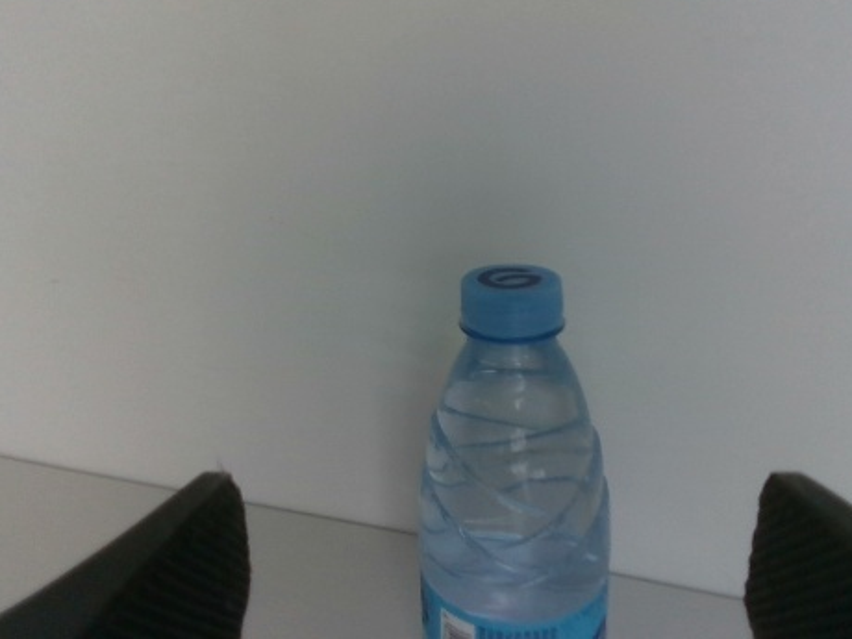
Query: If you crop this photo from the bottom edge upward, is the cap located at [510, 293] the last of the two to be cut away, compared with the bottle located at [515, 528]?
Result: yes
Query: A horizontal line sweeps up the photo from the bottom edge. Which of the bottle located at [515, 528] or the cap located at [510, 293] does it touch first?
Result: the bottle
